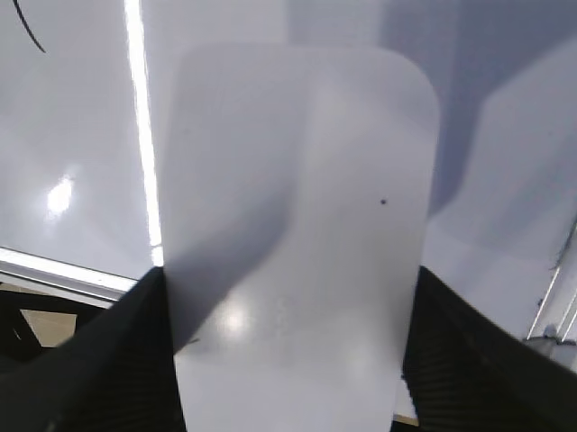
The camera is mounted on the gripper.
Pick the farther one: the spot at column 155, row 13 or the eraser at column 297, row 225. The more distant is the spot at column 155, row 13.
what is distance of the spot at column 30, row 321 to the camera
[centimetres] I'd say 49.4 centimetres.
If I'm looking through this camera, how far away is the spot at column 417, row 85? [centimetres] That's 9.5 centimetres.
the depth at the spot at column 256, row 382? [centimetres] Somewhere near 12.5 centimetres.
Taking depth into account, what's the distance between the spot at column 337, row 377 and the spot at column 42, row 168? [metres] It's about 0.199 metres.
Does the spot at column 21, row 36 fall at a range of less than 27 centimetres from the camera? Yes.
